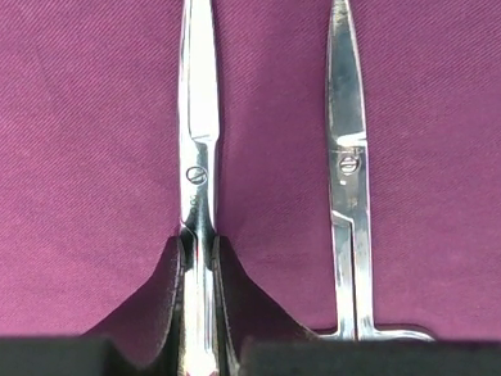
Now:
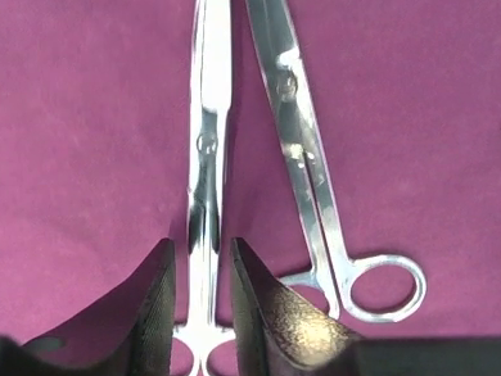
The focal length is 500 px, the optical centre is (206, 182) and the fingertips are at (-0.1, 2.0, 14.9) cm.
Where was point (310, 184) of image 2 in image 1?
[350, 249]
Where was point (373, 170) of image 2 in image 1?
[423, 240]
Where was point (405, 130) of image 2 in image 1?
[460, 205]
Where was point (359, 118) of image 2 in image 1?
[414, 191]
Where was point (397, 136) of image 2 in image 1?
[452, 210]
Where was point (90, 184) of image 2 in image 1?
[147, 233]
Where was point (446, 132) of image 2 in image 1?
out of view
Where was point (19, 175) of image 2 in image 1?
[80, 220]
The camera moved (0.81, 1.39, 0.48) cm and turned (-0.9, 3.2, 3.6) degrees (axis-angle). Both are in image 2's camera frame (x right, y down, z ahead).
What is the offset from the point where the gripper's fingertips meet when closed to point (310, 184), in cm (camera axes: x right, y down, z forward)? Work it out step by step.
Same point in image 1: (350, 249)
Lens distortion: small
Corrected for the turn = (350, 249) rotated by (0.9, -3.2, -3.6) degrees = (324, 232)
Shift in y = 232 - 184 = 48 px
Pixels from centre = 232 - 182 = 50 px
Depth = (focal length * move down - pixels from centre * move ahead) / shift = (500 * 1.39 - 50 * 0.48) / 48 = (695 - 24) / 48 = 671 / 48 = 14.0 cm
Right of the camera = (x - centre x) * depth / focal length = (310 - 206) * 14.0 / 500 = 2.9 cm
Down from the camera = (y - centre y) * depth / focal length = (184 - 182) * 14.0 / 500 = 0.1 cm
Offset = (right, down, depth) - fingertips = (2.9, 0.1, 14.0) - (-0.1, 2.0, 14.9) = (3.0, -1.9, -0.9) cm
Would the fingertips close on that exact spot? no
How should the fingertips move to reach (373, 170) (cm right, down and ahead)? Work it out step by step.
Same point in image 1: (423, 240)
Lens distortion: small
Corrected for the turn = (423, 240) rotated by (0.9, -3.2, -3.6) degrees = (393, 218)
Shift in y = 218 - 170 = 48 px
Pixels from centre = 218 - 182 = 36 px
Depth = (focal length * move down - pixels from centre * move ahead) / shift = (500 * 1.39 - 36 * 0.48) / 48 = (695 - 17.28) / 48 = 677.72 / 48 = 14.1 cm
Right of the camera = (x - centre x) * depth / focal length = (373 - 206) * 14.1 / 500 = 4.7 cm
Down from the camera = (y - centre y) * depth / focal length = (170 - 182) * 14.1 / 500 = -0.3 cm
Offset = (right, down, depth) - fingertips = (4.7, -0.3, 14.1) - (-0.1, 2.0, 14.9) = (4.8, -2.3, -0.8) cm
Would the fingertips close on that exact spot? no
